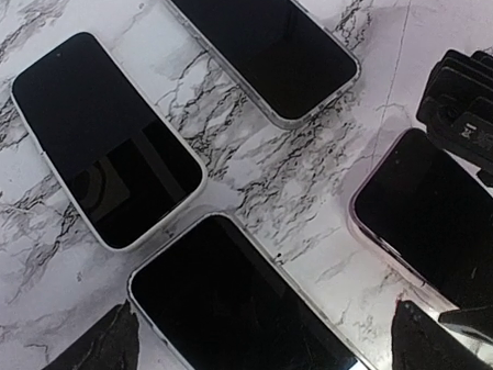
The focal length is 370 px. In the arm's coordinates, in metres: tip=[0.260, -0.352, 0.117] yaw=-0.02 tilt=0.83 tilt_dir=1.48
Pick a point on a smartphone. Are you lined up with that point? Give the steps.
Smartphone: at (421, 208)
Spot straight below the gripper: (250, 306)
Offset right in the picture ≈ 0.099 m
Offset up in the picture ≈ 0.050 m
Picture right, in the arm's axes = (cos(yaw), sin(yaw)) = (cos(-0.02), sin(-0.02)) = (1.000, -0.020)
Picture up, in the arm's axes = (-sin(yaw), cos(yaw)) = (0.020, 1.000)
Move = offset right · picture right + offset up · picture up = 0.099 · (1.000, -0.020) + 0.050 · (0.020, 1.000) = (0.100, 0.048) m
Goal = tip + move = (0.260, -0.352) + (0.100, 0.048) = (0.360, -0.304) m
Length of the move = √(0.100² + 0.048²) = 0.111 m
Lined up (within 0.02 m)? 0.111 ≥ 0.02, so no
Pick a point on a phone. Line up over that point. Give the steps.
Phone: at (289, 65)
Spot straight below the gripper: (250, 306)
Offset right in the picture ≈ 0.025 m
Offset up in the picture ≈ 0.148 m
Picture right, in the arm's axes = (cos(yaw), sin(yaw)) = (cos(-0.02), sin(-0.02)) = (1.000, -0.020)
Picture up, in the arm's axes = (-sin(yaw), cos(yaw)) = (0.020, 1.000)
Move = offset right · picture right + offset up · picture up = 0.025 · (1.000, -0.020) + 0.148 · (0.020, 1.000) = (0.028, 0.147) m
Goal = tip + move = (0.260, -0.352) + (0.028, 0.147) = (0.288, -0.205) m
Length of the move = √(0.028² + 0.147²) = 0.150 m
Already lined up (within 0.02 m)? 0.150 ≥ 0.02, so no
